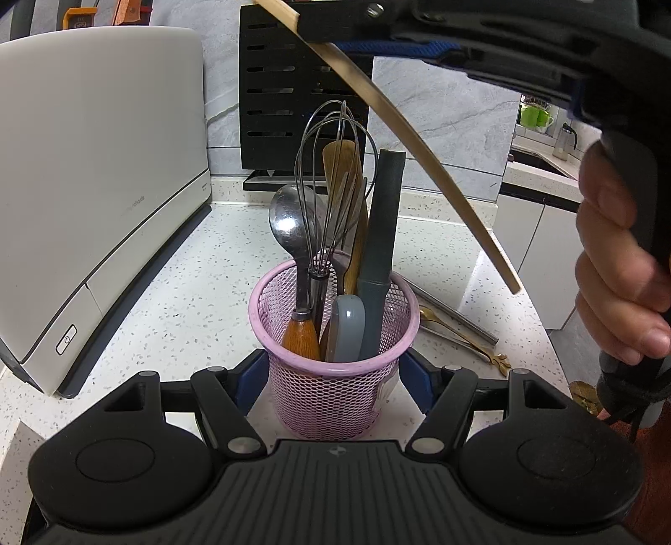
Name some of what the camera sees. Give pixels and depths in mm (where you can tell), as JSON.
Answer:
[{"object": "counter", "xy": [201, 289], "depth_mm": 304}, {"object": "spoon", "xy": [291, 221], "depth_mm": 173}, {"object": "whisk", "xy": [331, 167]}]

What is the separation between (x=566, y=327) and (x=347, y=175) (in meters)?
1.587

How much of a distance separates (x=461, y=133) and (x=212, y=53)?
14.44 inches

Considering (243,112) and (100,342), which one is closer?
(100,342)

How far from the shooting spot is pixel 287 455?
2.24 inches

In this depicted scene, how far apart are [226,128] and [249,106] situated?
8.5cm

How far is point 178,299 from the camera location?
28.9 cm

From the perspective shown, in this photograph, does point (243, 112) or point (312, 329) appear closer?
point (312, 329)

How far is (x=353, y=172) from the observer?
166 millimetres

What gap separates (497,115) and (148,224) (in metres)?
0.465

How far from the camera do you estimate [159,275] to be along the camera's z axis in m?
0.315

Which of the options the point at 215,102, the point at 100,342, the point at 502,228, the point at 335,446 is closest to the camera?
the point at 335,446

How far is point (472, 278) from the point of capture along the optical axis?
0.345m

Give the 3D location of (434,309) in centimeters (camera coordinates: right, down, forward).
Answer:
(9.8, 3.0, 30.0)

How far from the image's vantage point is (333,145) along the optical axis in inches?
6.78

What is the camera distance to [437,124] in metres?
0.373

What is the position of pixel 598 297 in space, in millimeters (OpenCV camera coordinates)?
(91, 6, 80)

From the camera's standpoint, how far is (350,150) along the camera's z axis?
0.550 ft
